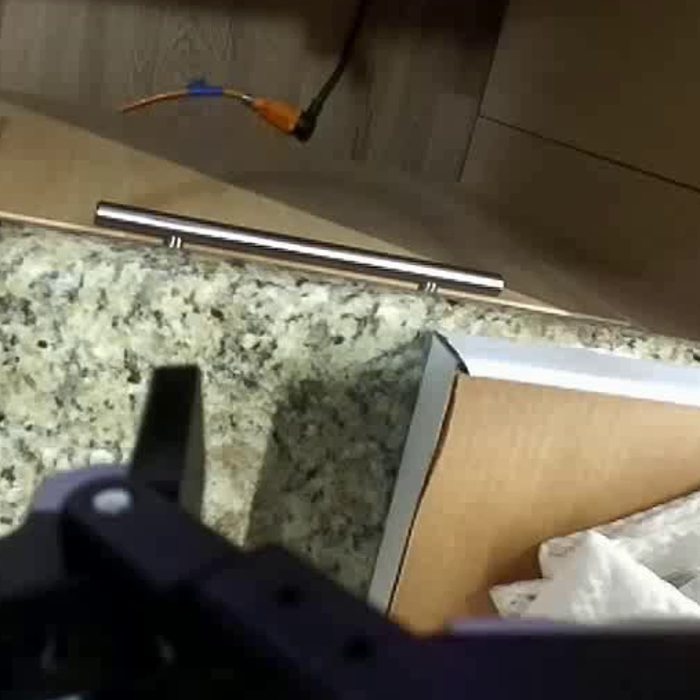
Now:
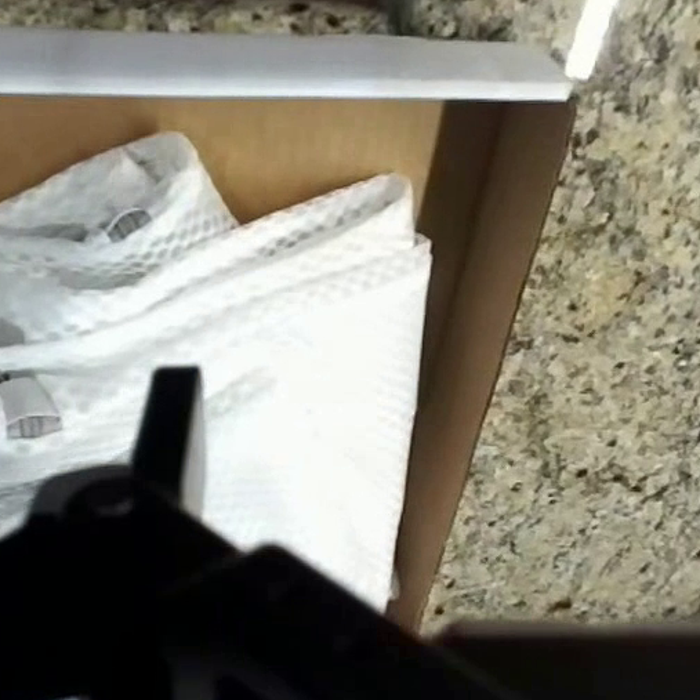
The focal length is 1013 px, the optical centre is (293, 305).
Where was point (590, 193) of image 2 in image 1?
out of view
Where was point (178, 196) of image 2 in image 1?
out of view
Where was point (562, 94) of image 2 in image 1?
out of view
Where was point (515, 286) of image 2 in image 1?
out of view
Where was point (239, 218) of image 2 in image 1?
out of view
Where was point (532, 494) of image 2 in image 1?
out of view
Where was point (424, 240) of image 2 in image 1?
out of view
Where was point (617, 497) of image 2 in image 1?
out of view
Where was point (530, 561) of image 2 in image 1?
out of view
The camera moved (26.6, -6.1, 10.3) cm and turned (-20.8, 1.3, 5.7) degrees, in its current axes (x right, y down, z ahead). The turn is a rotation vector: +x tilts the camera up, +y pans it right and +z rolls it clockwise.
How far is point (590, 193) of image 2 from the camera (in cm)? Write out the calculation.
In image 1: out of view, so can't triangulate
Estimated depth ≈ 43.7 cm
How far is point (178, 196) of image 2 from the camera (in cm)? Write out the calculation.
In image 1: out of view, so can't triangulate
Estimated depth ≈ 33.1 cm
